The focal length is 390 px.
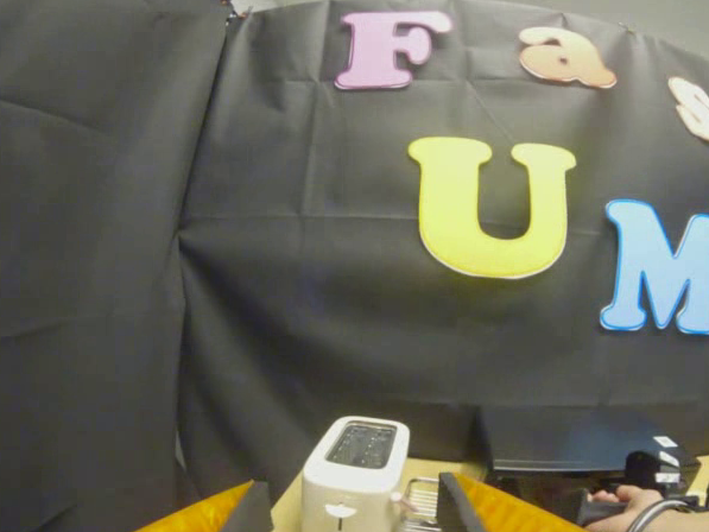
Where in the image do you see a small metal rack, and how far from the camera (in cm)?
(421, 515), 41.2 cm

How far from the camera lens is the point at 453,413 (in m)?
0.71

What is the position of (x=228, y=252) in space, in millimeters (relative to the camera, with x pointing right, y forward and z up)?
(-264, 771, 38)

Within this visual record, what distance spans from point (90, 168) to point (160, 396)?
51.7cm

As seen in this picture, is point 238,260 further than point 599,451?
Yes

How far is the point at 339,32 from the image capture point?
825 millimetres

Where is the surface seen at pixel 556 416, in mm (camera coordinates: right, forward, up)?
(350, 533, -276)

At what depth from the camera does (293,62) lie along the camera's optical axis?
81.1 cm

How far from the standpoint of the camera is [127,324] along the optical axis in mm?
588

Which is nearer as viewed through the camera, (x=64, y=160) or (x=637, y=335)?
(x=64, y=160)

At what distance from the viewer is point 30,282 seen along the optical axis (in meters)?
0.40

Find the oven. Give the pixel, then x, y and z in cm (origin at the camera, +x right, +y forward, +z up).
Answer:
(569,437), at (32.8, 44.6, -27.7)

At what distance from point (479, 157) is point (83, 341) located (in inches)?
32.66

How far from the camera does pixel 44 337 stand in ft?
1.38

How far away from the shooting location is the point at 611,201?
0.67 meters

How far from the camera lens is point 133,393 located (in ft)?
1.92

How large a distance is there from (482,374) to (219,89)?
3.123ft

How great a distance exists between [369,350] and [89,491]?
0.65 metres

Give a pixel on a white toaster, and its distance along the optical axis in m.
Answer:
[354, 481], 0.402 m

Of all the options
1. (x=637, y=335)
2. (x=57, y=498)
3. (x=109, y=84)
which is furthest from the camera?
(x=637, y=335)
